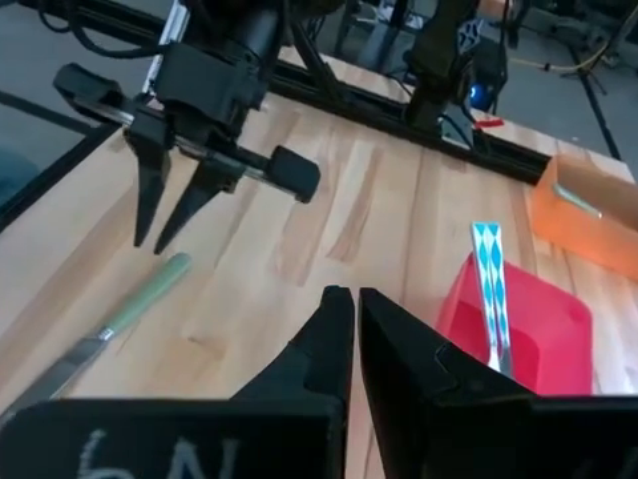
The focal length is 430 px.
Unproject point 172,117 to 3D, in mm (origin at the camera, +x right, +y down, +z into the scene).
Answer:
(-99, -82, 291)

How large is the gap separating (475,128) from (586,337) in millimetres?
342

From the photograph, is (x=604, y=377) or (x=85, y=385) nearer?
(x=85, y=385)

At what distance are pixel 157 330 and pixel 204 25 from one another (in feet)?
0.783

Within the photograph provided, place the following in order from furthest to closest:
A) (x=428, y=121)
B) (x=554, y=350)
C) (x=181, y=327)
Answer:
1. (x=428, y=121)
2. (x=554, y=350)
3. (x=181, y=327)

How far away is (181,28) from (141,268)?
374 mm

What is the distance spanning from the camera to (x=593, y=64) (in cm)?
359.8

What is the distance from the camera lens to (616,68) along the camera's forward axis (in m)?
3.884

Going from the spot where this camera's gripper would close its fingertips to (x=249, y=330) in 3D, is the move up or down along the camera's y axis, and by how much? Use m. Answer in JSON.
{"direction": "down", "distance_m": 0.062}

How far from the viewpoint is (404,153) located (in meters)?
0.631

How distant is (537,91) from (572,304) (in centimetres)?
312.4

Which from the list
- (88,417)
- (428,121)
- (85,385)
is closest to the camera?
(88,417)

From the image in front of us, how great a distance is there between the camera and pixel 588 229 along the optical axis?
0.532 metres

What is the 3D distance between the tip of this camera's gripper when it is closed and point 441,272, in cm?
39.7

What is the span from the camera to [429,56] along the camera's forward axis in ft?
1.869

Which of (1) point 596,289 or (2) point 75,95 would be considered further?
(1) point 596,289

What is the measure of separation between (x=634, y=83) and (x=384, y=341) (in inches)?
190.88

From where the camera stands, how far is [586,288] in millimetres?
524

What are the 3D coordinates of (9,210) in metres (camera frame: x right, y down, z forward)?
(-0.286, -0.026, 0.398)

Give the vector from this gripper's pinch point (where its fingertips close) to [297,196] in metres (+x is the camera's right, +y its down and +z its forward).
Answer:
(-0.027, -0.049, 0.201)

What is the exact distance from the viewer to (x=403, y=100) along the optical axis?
0.745m

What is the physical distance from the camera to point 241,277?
0.416 meters

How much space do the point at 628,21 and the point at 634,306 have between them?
393.3 centimetres

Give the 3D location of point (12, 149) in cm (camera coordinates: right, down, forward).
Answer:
(-32.3, -9.5, 45.2)

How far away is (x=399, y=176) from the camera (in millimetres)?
589

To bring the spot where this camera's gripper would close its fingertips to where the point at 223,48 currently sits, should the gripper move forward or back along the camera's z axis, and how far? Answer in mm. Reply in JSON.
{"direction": "forward", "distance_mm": 189}

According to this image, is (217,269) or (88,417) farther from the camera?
(217,269)
